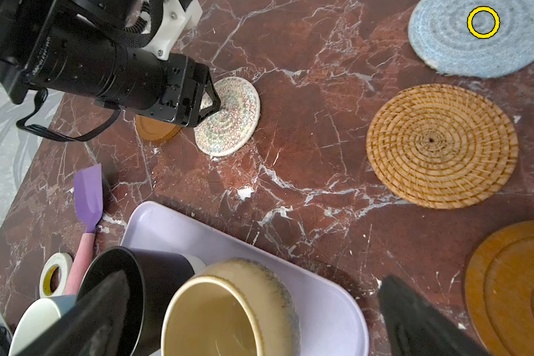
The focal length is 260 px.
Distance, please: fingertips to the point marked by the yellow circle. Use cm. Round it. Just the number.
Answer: 30
